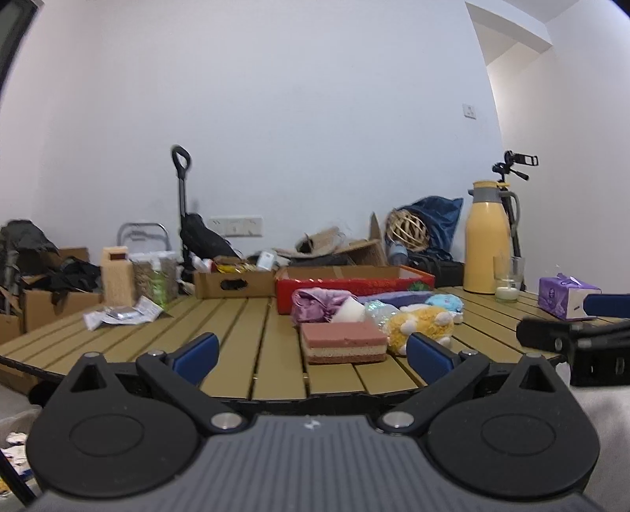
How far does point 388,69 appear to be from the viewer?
1303mm

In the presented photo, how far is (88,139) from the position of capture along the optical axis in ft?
3.80

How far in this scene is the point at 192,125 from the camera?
1240 mm

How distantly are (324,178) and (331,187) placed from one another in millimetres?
55

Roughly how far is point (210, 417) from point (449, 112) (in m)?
1.74

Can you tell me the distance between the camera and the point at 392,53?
50.99 inches

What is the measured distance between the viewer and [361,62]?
50.68 inches

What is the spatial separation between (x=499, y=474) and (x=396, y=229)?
4.160 feet

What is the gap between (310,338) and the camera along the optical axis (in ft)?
1.10

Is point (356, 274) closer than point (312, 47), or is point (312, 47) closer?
point (356, 274)

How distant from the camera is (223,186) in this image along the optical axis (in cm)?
128.9

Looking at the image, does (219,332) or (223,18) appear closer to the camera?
(219,332)

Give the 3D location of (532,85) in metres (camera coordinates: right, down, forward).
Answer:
(2.021, -1.645, 1.773)

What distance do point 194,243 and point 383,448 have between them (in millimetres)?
1131

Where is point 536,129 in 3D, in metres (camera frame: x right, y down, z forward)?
(1.964, -1.178, 1.840)

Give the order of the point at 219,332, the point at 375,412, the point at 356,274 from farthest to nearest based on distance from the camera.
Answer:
the point at 356,274, the point at 219,332, the point at 375,412

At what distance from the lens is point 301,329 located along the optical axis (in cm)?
37.4

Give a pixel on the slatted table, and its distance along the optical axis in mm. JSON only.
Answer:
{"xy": [236, 335], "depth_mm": 451}
